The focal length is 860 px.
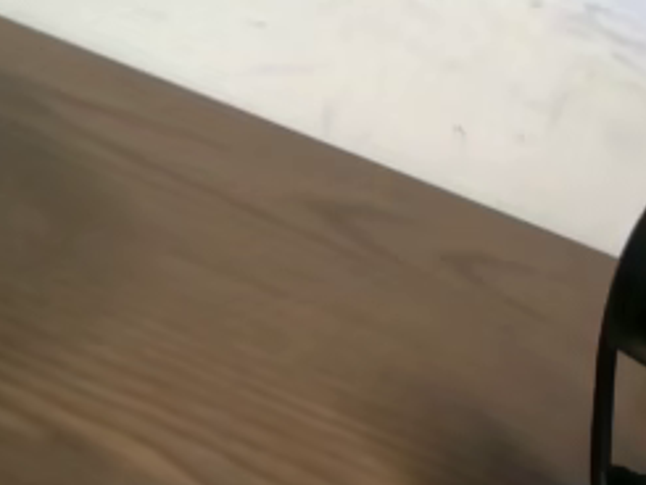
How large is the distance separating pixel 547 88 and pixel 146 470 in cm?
38.7

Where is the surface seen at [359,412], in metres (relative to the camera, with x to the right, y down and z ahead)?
(0.017, 0.076, 0.379)

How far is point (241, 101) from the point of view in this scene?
617mm

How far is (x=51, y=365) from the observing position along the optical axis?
34.5 centimetres

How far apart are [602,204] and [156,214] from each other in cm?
32.0

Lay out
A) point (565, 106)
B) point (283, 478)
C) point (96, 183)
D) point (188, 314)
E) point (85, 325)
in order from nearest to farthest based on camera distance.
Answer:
point (283, 478), point (85, 325), point (188, 314), point (96, 183), point (565, 106)

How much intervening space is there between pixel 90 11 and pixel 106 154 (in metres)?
0.15

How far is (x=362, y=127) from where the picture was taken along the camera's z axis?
611mm

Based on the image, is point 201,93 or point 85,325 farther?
point 201,93

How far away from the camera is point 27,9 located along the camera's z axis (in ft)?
2.02

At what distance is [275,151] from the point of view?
0.57m

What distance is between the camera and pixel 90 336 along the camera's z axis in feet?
1.21

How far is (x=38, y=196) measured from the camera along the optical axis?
0.44 meters

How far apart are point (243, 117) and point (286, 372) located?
0.870 ft

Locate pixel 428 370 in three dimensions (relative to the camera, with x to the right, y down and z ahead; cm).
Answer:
(5.3, 6.4, 42.3)

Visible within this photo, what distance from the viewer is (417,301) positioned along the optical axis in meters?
0.47

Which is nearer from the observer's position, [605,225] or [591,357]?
[591,357]

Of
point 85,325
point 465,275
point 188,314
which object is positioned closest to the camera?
point 85,325

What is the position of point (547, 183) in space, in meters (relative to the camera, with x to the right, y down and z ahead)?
(0.161, -0.042, 0.604)

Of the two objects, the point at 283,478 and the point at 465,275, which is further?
the point at 465,275

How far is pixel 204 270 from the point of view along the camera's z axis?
1.420 feet

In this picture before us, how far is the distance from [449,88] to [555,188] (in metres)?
0.10

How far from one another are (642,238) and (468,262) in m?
0.36
